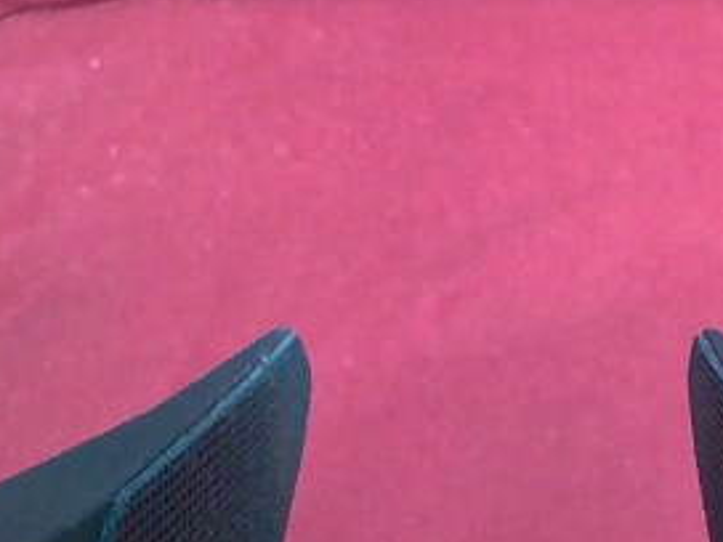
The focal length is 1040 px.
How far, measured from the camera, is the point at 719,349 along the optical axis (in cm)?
13.0

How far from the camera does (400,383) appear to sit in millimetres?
300

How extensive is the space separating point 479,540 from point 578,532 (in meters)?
0.029

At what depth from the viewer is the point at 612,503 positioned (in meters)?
0.297

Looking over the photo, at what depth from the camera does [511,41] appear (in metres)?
0.314

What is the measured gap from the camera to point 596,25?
0.315 m

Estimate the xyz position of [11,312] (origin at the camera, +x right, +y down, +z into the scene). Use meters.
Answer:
(-0.093, 0.011, 0.301)

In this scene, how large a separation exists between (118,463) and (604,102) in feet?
0.792

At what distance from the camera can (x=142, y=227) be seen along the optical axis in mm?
305

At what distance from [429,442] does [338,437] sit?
0.083 ft

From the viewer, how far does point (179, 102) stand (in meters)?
0.310

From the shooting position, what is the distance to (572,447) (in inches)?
11.77

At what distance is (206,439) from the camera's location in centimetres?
11.0

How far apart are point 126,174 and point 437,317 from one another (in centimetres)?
9.7

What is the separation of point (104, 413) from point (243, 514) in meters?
0.185

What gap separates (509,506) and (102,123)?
0.159 metres

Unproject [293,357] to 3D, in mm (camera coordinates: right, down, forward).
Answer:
(-9, 12, 146)

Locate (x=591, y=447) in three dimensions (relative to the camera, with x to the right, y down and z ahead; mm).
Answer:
(67, 52, 299)
